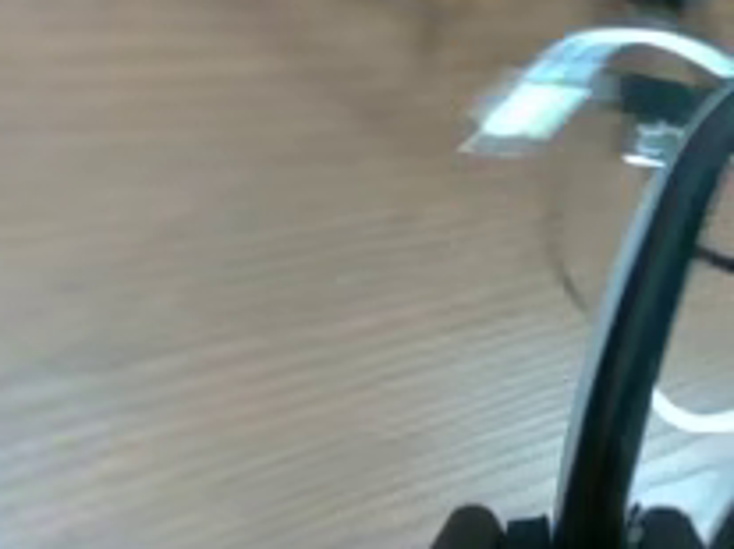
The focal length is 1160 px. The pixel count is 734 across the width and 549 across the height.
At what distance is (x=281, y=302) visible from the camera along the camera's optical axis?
0.278 meters

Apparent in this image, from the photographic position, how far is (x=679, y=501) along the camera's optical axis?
43.1cm

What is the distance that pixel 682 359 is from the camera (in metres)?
0.409

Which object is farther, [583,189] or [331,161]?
[583,189]

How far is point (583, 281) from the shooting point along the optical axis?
358mm

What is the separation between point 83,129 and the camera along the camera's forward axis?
0.769ft

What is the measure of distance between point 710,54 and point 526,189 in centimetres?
8.5

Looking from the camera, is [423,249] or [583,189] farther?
[583,189]

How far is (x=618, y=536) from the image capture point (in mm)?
87

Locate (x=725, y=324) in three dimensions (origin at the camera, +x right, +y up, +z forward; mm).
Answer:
(137, -20, 428)

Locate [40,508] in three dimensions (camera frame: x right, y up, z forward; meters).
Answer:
(-0.063, -0.046, 0.249)

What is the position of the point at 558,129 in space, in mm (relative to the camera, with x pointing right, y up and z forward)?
(57, 43, 334)

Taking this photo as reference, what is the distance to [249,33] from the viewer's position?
0.836 ft

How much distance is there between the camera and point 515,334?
341 mm

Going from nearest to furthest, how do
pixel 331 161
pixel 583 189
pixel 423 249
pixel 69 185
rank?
pixel 69 185 < pixel 331 161 < pixel 423 249 < pixel 583 189

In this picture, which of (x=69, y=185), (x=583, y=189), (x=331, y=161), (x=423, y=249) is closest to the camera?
(x=69, y=185)

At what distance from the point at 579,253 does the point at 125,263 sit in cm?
15.5

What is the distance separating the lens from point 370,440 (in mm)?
309

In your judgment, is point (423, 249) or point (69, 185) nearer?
point (69, 185)

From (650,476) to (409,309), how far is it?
0.152m

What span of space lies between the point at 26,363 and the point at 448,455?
0.133 m

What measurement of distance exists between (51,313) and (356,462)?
0.321 ft
